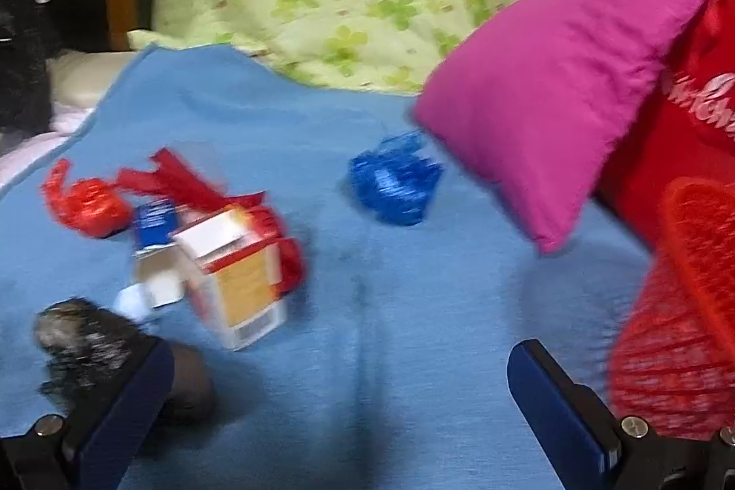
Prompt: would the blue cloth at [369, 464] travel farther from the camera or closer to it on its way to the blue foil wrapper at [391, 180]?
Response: farther

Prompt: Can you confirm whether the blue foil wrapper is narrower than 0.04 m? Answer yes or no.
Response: no

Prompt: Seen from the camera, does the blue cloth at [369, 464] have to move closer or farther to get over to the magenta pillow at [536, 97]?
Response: farther

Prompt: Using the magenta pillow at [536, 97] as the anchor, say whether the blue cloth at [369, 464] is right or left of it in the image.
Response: left

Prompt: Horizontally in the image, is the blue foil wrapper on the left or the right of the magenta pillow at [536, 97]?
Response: left

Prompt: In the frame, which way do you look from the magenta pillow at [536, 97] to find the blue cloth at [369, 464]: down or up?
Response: down

